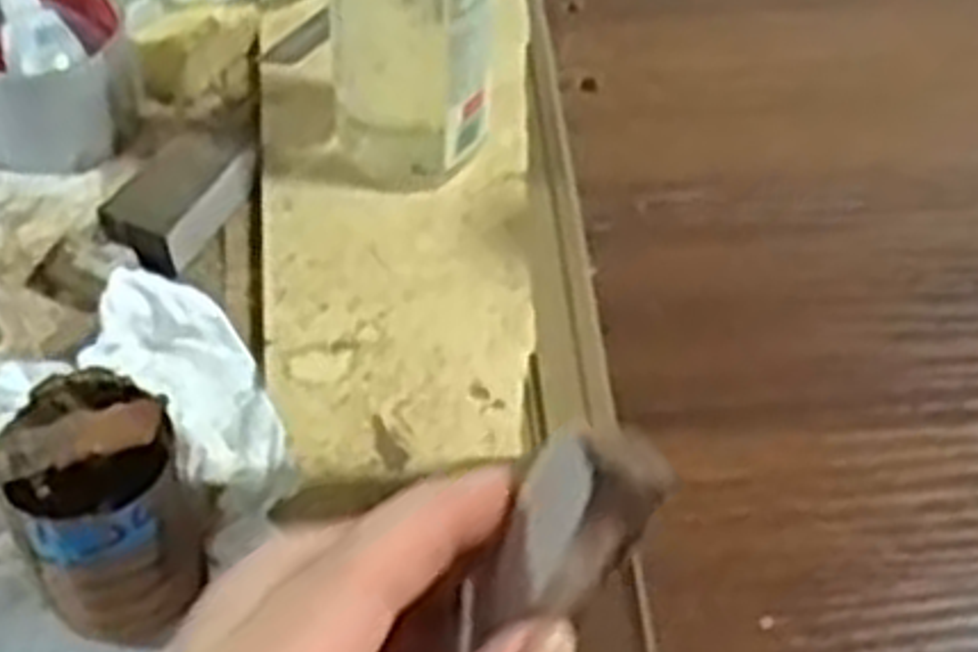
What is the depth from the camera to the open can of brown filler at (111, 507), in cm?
58.2
